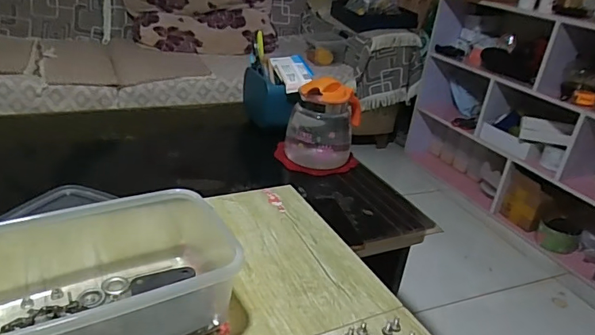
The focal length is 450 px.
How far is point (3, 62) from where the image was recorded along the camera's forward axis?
1514 mm

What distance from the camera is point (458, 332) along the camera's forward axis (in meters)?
1.404

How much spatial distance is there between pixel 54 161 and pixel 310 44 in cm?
152.6

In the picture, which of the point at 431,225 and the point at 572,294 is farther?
the point at 572,294

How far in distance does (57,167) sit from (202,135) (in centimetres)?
80.5

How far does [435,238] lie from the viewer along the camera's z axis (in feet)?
5.682

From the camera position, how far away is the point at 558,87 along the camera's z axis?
57.64 inches

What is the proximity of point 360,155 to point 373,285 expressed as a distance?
1.661 metres

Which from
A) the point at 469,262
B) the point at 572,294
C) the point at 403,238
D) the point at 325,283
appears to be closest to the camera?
the point at 325,283

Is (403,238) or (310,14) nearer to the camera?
(403,238)

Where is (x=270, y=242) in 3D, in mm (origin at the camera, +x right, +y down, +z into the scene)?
(-37, 100, 607)

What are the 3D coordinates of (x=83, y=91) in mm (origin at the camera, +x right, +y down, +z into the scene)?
(-716, -253, 1512)

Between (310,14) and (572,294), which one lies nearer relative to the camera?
(572,294)

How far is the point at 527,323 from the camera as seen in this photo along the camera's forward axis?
4.302 feet

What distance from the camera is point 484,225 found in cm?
163.6

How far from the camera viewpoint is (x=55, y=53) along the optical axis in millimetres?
1686

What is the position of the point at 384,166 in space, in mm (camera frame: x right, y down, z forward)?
(430, -4, 2244)

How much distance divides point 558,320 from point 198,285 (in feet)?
4.154

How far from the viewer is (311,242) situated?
0.619 m

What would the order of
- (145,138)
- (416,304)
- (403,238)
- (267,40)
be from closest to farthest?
(403,238) → (416,304) → (267,40) → (145,138)

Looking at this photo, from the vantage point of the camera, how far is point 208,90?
5.476 feet

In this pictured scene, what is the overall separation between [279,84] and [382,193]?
0.361m

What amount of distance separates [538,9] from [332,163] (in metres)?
1.020
